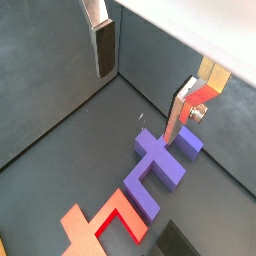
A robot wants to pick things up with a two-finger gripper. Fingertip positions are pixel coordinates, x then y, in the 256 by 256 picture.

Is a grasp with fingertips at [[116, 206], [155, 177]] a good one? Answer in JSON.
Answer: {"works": false, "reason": "blocked"}

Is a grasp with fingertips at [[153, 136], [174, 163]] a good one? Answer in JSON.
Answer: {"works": false, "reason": "off_balance"}

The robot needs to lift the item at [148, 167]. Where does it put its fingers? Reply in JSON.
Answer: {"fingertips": [[136, 159], [176, 196]]}

